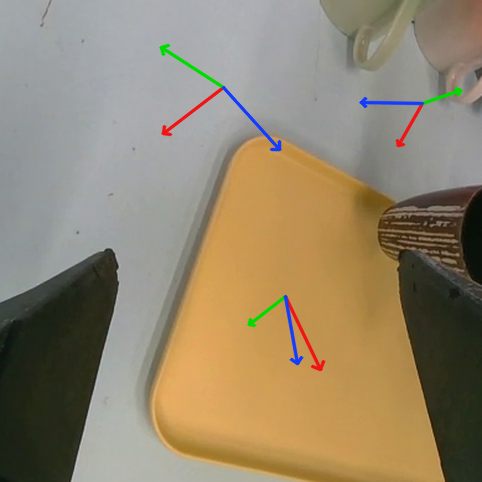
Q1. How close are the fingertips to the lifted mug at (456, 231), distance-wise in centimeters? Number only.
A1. 18.3

